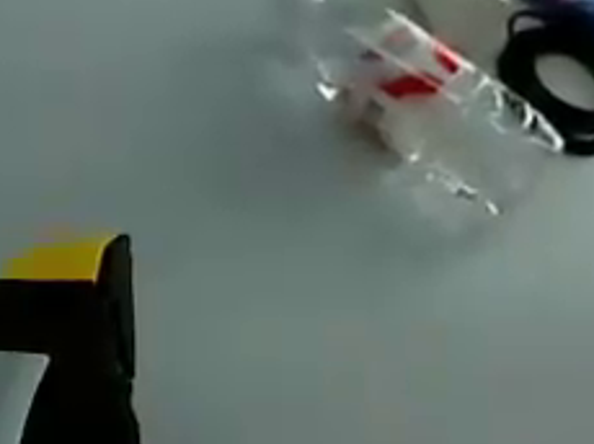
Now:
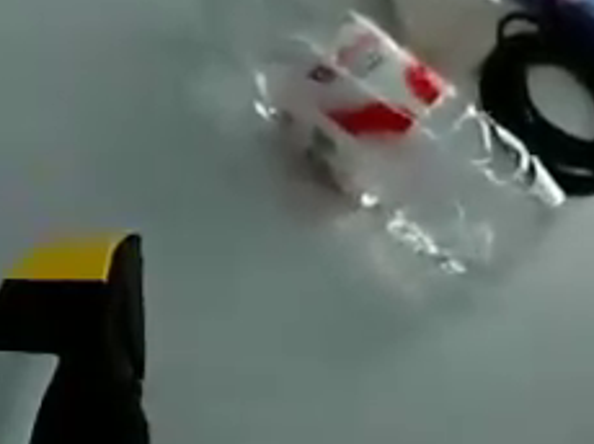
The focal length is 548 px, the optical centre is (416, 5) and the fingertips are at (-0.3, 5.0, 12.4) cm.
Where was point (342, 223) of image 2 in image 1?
[387, 177]
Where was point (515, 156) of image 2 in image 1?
[521, 109]
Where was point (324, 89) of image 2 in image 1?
[374, 67]
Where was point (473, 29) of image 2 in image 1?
[488, 24]
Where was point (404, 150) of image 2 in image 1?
[435, 109]
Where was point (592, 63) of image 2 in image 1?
[593, 50]
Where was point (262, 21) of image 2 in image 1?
[319, 23]
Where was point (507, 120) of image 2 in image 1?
[520, 90]
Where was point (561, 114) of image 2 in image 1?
[568, 92]
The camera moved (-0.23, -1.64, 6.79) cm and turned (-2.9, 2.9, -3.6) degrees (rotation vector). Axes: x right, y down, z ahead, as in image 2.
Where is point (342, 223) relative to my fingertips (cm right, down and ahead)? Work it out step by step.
In image 1: (387, 177)
Lens distortion: too large to triangulate
Depth by eye ≈ 21.2 cm
Right of the camera ≈ -3.1 cm
Down from the camera ≈ 9.0 cm
From the fingertips = (right, down, depth) − fingertips = (-3.1, 9.0, 21.2) − (-0.3, 5.0, 12.4) = (-2.8, 4.0, 8.8) cm
Between the fingers? no
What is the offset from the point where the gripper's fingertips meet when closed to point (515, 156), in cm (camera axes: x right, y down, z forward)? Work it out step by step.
In image 1: (521, 109)
Lens distortion: small
Corrected for the turn = (521, 109) rotated by (2.9, -2.9, 3.6) degrees = (486, 85)
Shift in y = 85 − 156 = -71 px
Pixels from centre = 85 − 5 = 80 px
Depth = (focal length × move down − pixels from centre × move ahead) ÷ shift = (548 × (-1.64) − 80 × 6.79) ÷ (-71) = (-898.72 − 543.2) ÷ (-71) = -1441.92 ÷ (-71) = 20.3 cm
Right of the camera ≈ 3.8 cm
Down from the camera ≈ 5.8 cm
From the fingertips = (right, down, depth) − fingertips = (3.8, 5.8, 20.3) − (-0.3, 5.0, 12.4) = (4.1, 0.8, 7.9) cm
Between the fingers? no
